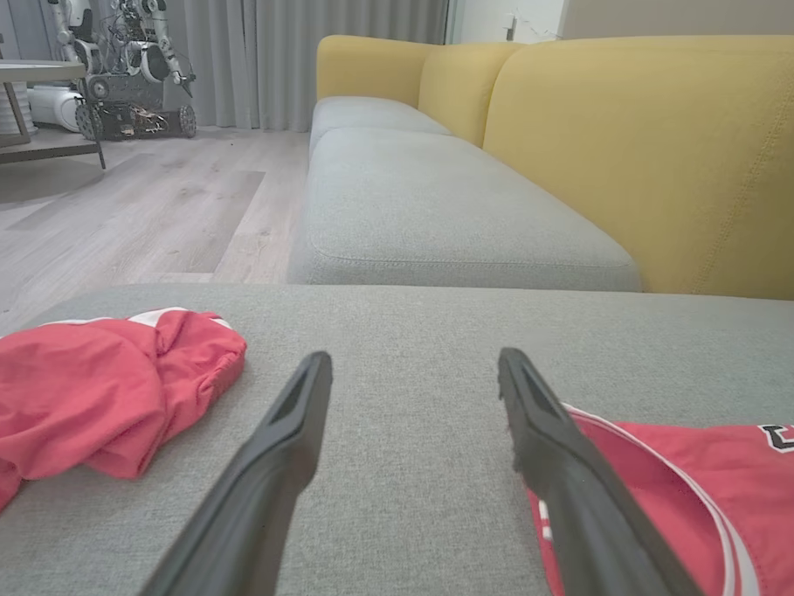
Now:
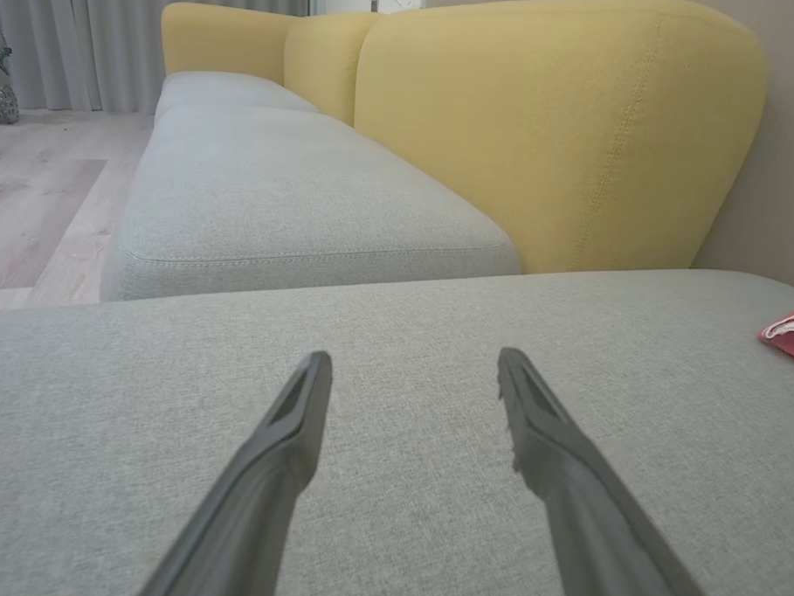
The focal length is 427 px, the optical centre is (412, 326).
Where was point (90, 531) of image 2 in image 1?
[349, 415]
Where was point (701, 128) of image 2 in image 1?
out of view
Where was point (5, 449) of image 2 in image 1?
[288, 365]
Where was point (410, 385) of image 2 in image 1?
[548, 362]
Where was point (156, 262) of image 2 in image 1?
[337, 259]
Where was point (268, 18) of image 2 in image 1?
[409, 47]
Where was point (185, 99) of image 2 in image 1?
[339, 122]
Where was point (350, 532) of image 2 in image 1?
[510, 443]
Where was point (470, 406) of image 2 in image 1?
[596, 382]
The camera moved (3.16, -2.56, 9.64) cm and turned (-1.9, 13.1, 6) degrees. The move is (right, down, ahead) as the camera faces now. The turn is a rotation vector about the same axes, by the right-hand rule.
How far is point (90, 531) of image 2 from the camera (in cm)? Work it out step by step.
In image 1: (349, 415)
Lens distortion: too large to triangulate
Depth by eye ≈ 16.2 cm
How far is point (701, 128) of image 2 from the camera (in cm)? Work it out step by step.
In image 1: out of view, so can't triangulate
Depth by eye ≈ 57.9 cm
